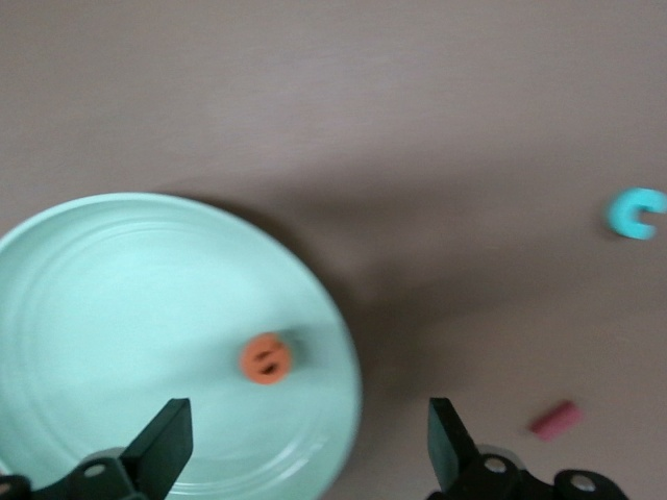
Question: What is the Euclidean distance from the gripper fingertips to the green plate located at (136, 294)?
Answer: 11.0 centimeters.

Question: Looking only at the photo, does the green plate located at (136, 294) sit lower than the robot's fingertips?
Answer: No.

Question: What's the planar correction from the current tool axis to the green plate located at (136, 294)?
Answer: 9.3 centimeters left / 3.8 centimeters up.

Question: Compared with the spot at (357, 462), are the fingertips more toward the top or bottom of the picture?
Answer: Top.

